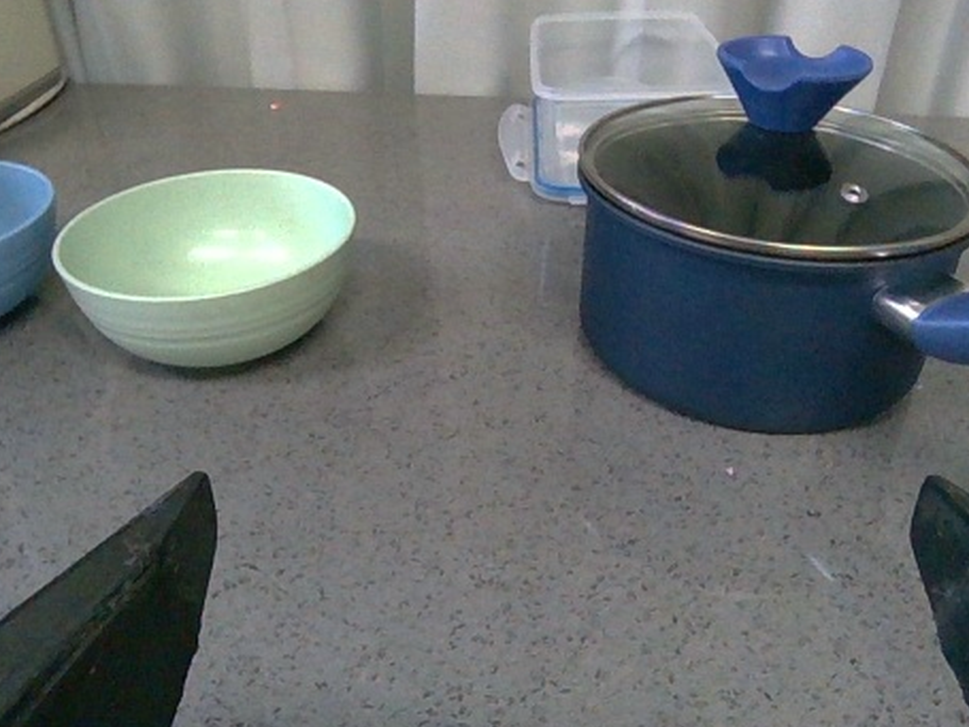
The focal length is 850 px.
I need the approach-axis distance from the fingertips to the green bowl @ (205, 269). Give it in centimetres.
approx. 30.7 cm
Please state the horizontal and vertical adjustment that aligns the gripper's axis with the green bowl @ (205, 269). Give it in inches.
5.8 in left and 5.1 in down
